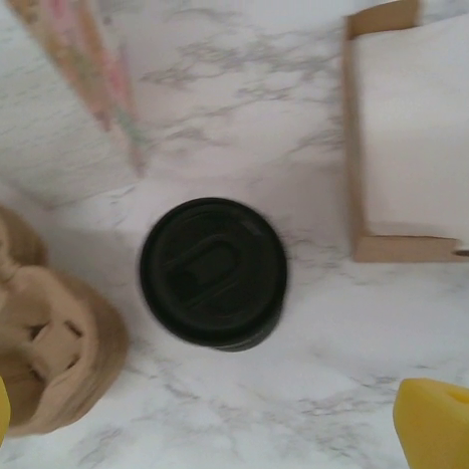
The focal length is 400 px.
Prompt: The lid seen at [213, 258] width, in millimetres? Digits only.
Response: 85

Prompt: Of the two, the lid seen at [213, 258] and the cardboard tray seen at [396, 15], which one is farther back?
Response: cardboard tray

